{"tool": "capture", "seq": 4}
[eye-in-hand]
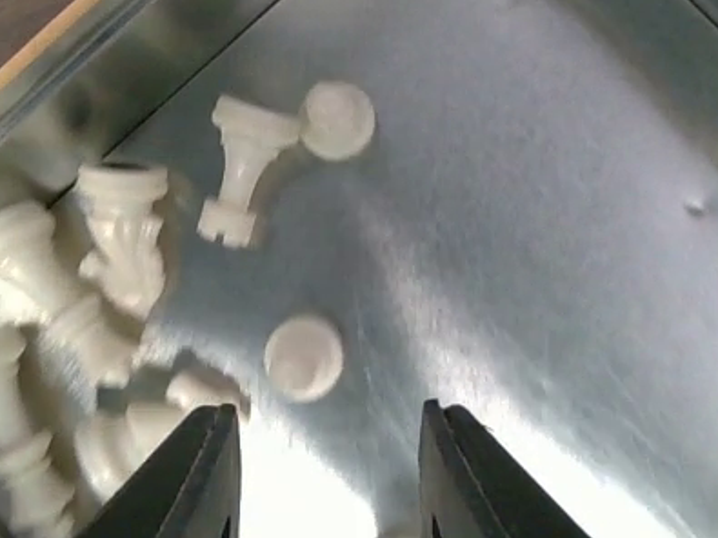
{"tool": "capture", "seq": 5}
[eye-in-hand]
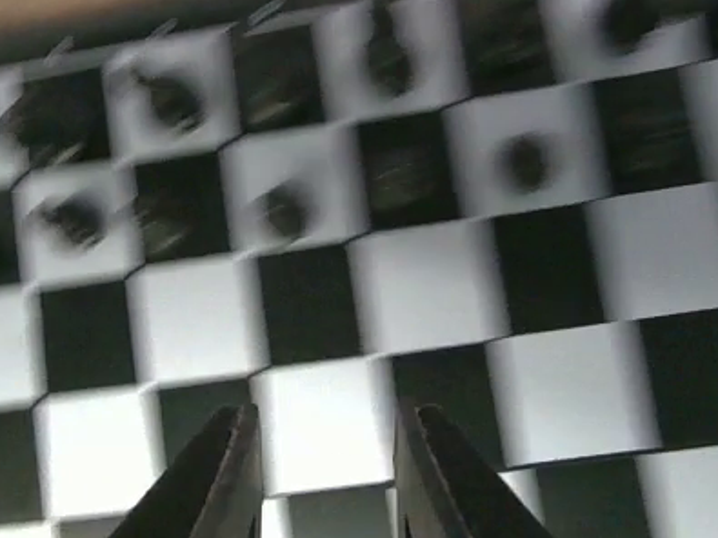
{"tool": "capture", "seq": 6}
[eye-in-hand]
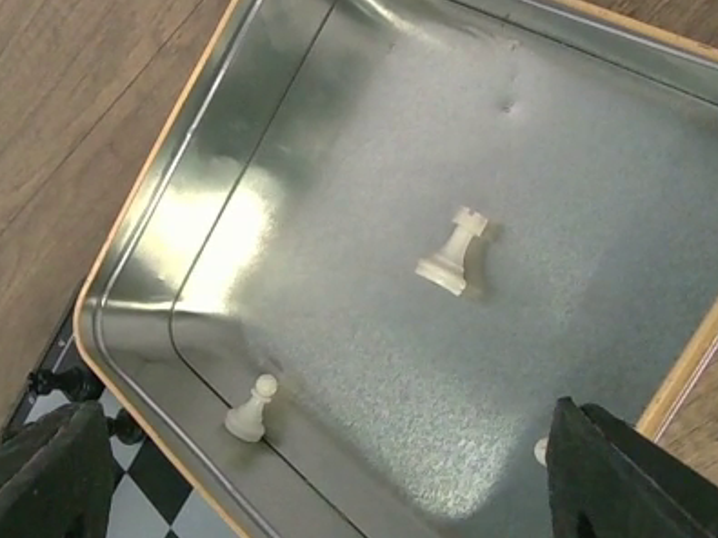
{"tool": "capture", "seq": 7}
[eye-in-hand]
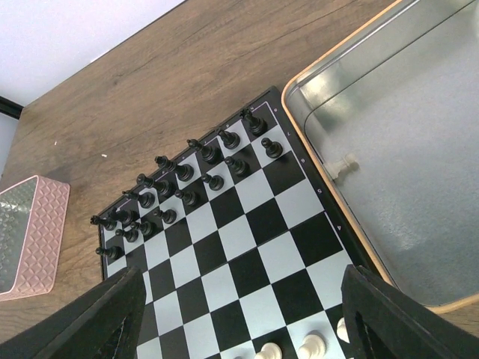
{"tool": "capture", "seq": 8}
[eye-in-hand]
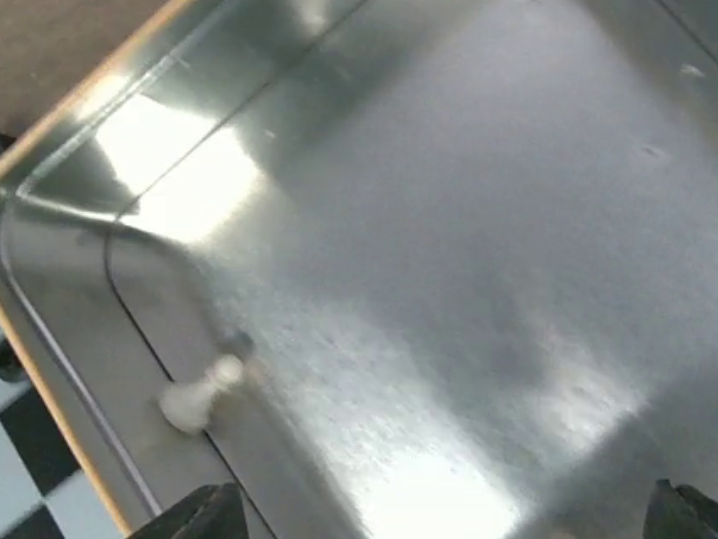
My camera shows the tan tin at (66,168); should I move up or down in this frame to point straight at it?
up
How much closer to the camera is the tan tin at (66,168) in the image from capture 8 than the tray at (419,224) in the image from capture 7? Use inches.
1.2 inches
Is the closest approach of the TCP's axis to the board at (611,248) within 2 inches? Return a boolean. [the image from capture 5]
false
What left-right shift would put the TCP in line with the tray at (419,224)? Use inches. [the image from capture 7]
right: 4.8 inches
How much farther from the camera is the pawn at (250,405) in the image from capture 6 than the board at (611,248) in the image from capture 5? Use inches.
3.4 inches
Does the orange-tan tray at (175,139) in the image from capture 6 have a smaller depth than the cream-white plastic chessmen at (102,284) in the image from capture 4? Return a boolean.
false
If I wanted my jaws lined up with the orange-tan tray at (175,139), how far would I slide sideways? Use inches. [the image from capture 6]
left: 2.2 inches
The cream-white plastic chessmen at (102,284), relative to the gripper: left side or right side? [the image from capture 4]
left
